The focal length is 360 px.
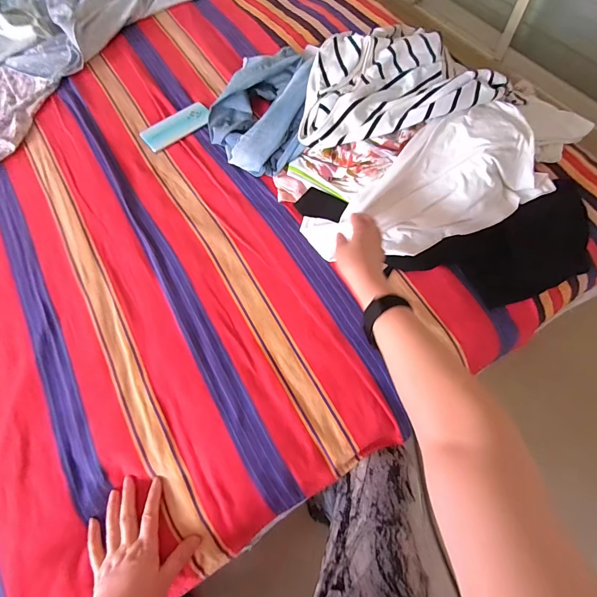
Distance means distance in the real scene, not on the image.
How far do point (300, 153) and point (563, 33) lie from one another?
48.07 inches

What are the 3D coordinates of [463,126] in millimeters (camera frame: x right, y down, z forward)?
(292, -305, 616)

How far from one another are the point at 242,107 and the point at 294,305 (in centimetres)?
47.2

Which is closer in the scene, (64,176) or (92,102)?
(64,176)

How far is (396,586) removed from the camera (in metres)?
0.430

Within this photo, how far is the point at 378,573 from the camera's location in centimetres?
43.9

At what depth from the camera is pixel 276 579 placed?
940 millimetres

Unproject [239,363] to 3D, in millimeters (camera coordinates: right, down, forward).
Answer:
(-90, 99, 555)

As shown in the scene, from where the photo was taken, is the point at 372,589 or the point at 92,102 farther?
the point at 92,102

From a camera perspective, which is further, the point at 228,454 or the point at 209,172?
the point at 209,172

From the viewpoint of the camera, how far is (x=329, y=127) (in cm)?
62.5

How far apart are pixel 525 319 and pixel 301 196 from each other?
453 millimetres

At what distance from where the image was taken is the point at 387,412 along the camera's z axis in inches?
20.73

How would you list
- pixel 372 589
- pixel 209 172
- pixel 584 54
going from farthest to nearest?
pixel 584 54 > pixel 209 172 > pixel 372 589

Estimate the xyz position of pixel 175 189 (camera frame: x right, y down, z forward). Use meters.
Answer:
(-0.242, -0.216, 0.702)

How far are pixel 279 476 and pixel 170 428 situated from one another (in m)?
0.169

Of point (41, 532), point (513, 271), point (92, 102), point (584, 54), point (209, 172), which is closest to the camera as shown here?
point (41, 532)

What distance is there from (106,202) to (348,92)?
1.637ft

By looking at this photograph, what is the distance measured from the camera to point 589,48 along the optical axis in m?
1.150

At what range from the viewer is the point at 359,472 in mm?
516

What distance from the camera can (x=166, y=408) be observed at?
525 mm

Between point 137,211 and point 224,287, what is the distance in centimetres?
24.4

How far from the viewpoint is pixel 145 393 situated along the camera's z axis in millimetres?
534
